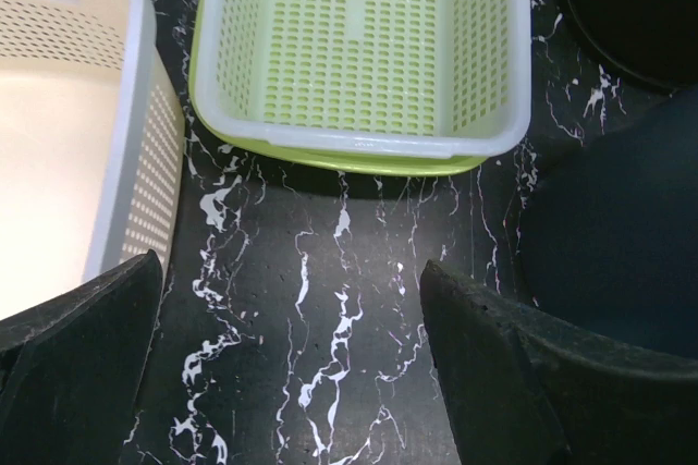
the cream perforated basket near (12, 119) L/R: Left.
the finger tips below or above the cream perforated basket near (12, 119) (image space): Below.
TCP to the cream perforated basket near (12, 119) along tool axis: 29 cm.
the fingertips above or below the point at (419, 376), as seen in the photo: Above.
